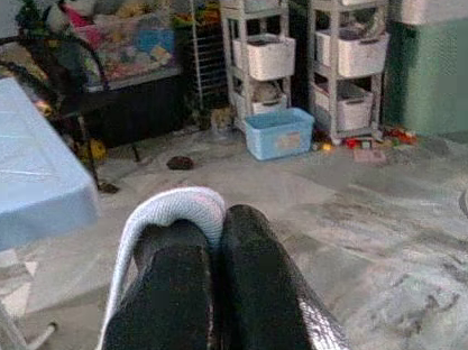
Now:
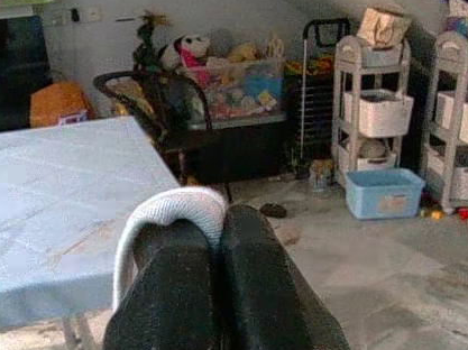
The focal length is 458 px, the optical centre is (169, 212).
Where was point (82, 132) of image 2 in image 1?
out of view
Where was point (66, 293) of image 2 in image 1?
out of view
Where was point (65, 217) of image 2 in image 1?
out of view
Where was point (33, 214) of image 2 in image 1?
out of view
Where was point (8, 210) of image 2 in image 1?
out of view
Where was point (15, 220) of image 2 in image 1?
out of view
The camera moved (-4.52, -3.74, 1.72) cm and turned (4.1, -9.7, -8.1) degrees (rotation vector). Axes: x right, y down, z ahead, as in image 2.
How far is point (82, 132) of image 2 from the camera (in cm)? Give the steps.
Same point in image 1: out of view, so can't triangulate
Depth by eye ≈ 100.7 cm
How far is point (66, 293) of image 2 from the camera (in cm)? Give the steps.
Same point in image 1: out of view, so can't triangulate
Depth by eye ≈ 43.0 cm
